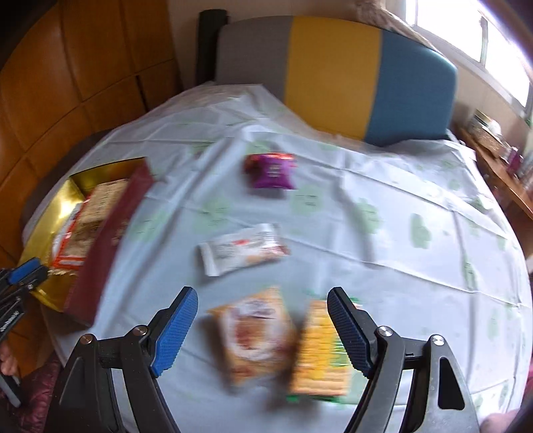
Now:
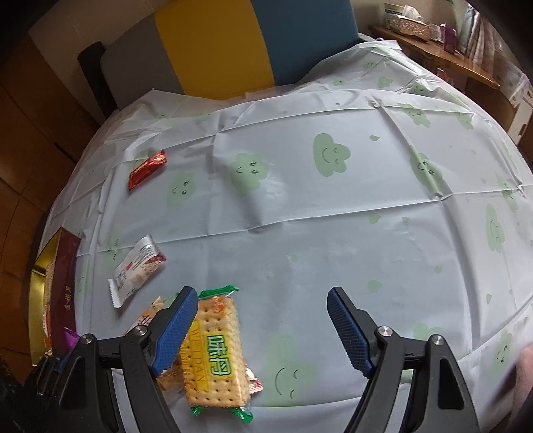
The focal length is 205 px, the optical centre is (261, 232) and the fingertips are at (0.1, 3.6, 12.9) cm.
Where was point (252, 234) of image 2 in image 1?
[364, 266]
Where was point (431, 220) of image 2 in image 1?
[462, 303]
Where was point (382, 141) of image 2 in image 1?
[450, 238]
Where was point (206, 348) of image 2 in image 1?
[332, 341]
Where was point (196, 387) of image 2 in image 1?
[313, 375]
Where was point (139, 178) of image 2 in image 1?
[261, 165]
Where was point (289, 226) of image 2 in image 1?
[389, 271]
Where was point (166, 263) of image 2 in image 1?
[288, 257]
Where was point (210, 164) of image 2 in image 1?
[335, 192]
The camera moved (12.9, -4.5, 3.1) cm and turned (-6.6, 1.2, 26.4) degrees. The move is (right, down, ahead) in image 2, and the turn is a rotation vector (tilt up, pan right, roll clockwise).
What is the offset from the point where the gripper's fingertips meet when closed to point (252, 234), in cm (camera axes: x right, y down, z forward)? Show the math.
In image 1: (364, 266)
Lens distortion: too large to triangulate
Depth ≈ 19.5 cm
Right of the camera = (x - centre x) · depth / focal length = (252 - 261) · 19.5 / 205 = -0.9 cm
Down from the camera = (y - centre y) · depth / focal length = (234 - 232) · 19.5 / 205 = 0.2 cm
Offset = (right, down, depth) - fingertips = (-0.9, 0.2, 19.5) - (0.1, 3.6, 12.9) = (-1.0, -3.4, 6.6) cm
Between the fingers? no
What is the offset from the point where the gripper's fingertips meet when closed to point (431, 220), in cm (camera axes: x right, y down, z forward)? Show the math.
In image 1: (462, 303)
Lens distortion: too large to triangulate
Depth ≈ 15.3 cm
Right of the camera ≈ 17.1 cm
Down from the camera ≈ -1.1 cm
Offset = (right, down, depth) - fingertips = (17.1, -1.1, 15.3) - (0.1, 3.6, 12.9) = (17.0, -4.7, 2.4) cm
Between the fingers? no
